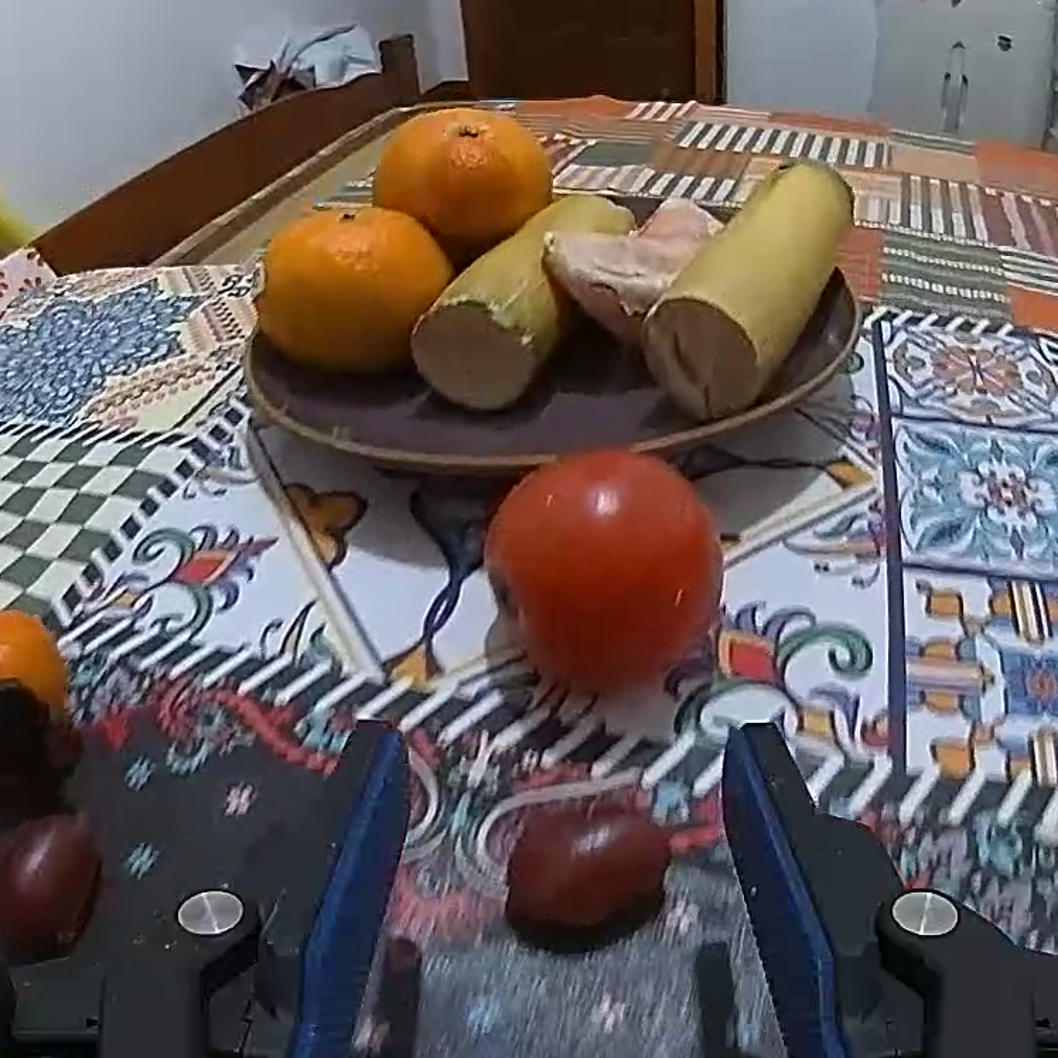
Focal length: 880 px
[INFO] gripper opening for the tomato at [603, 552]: 0.044 metres
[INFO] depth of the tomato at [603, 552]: 0.159 metres
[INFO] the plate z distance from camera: 0.254 metres
